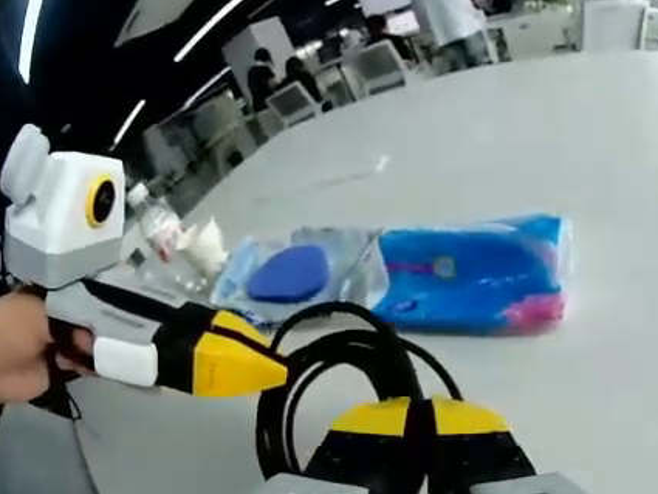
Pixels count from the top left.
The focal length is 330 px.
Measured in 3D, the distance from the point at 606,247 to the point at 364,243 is 8.4 inches.
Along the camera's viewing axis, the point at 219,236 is 16.1 inches out.
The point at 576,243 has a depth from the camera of 7.5 inches.
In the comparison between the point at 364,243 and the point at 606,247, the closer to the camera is the point at 606,247.
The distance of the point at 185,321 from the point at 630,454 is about 9.1 inches.
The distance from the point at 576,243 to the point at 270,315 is 10.9 inches.
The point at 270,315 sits 12.4 inches from the camera.
